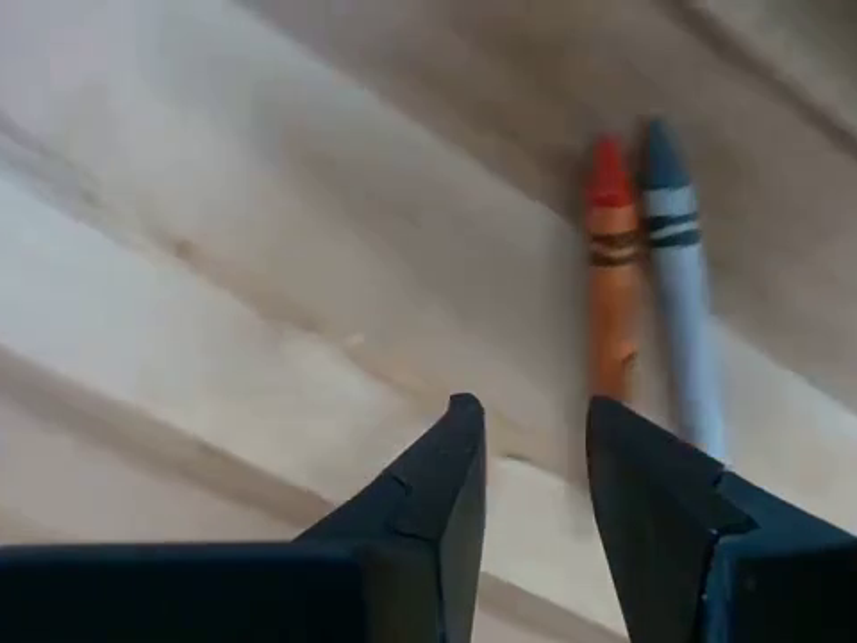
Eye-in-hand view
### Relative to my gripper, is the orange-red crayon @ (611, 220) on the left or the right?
Right.

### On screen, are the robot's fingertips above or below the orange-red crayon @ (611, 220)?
Below.

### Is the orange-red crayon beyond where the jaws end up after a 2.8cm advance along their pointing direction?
No.

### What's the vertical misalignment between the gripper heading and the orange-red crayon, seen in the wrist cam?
3.4cm up.

